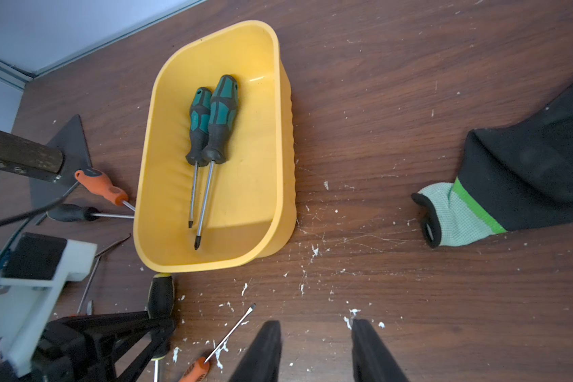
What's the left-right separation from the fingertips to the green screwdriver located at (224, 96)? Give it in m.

0.110 metres to the left.

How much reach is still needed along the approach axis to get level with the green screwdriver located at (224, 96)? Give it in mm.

250 millimetres.

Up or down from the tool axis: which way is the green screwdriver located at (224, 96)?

Up.

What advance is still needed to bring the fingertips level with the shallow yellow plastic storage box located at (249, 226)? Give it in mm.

166 millimetres.

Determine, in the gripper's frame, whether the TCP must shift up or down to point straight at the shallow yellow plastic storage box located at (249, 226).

Down.

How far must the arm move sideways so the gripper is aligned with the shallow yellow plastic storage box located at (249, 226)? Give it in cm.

7.4 centimetres to the left.

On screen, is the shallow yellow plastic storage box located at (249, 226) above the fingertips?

Yes.

